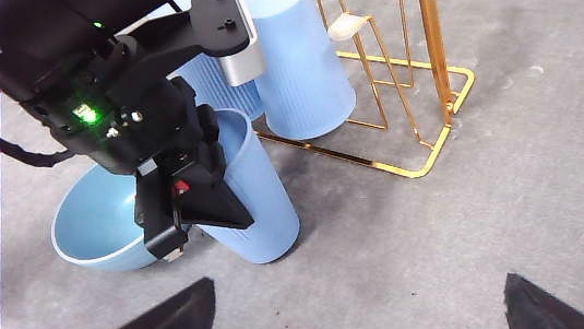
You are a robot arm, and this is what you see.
the cup located at [307, 93] left-right relation to gripper: left
the blue bowl located at [95, 233] L/R of the fingertips: left
fingertips to the cup located at [307, 93] along approach axis: 28.0 centimetres
forward fingertip travel left to the blue bowl located at [95, 233]: 29.0 centimetres
